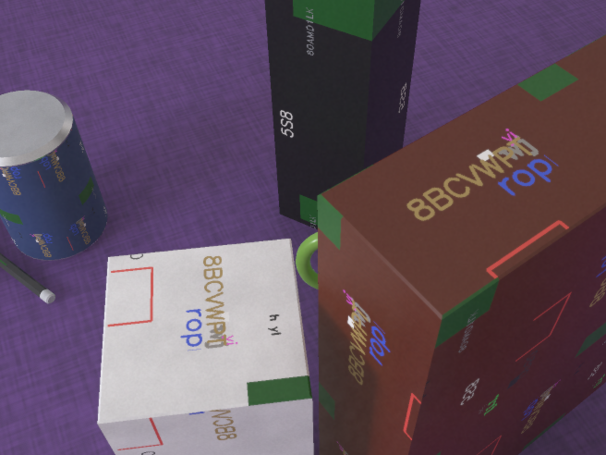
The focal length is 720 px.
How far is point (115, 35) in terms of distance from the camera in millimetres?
732

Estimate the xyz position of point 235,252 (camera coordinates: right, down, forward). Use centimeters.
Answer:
(-2.7, 1.0, 29.0)

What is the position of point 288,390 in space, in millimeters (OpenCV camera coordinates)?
(-5, 57, 251)

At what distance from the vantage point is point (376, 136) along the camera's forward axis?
48.7 cm

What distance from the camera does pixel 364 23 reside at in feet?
1.320

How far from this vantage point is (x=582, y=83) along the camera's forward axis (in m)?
0.260

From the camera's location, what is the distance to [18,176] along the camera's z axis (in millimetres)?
478

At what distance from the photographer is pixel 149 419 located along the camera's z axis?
24.7 centimetres

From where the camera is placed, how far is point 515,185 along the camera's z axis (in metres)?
0.230

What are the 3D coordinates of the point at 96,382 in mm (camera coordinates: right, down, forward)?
(-140, 105, 487)

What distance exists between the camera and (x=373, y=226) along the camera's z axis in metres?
0.220

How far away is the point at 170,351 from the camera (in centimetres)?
26.2
